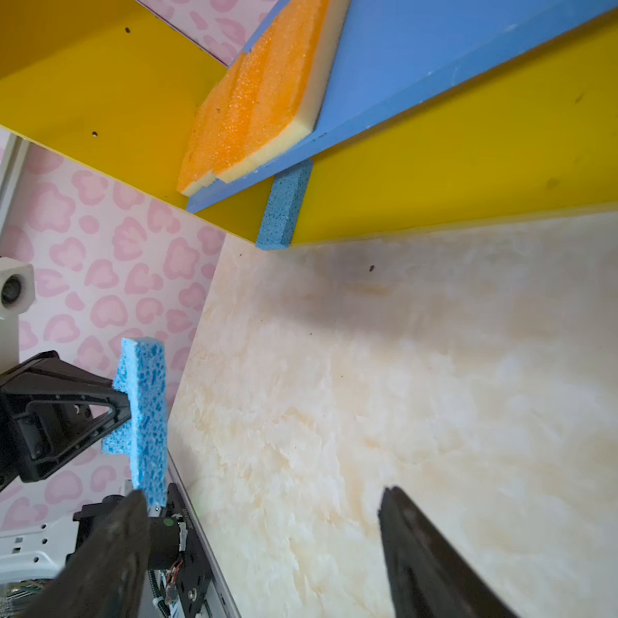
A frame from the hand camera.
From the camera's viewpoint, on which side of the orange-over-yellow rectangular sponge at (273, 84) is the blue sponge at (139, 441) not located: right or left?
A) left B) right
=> B
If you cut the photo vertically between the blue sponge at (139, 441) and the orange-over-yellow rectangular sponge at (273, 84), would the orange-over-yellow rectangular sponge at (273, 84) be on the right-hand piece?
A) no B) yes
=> B
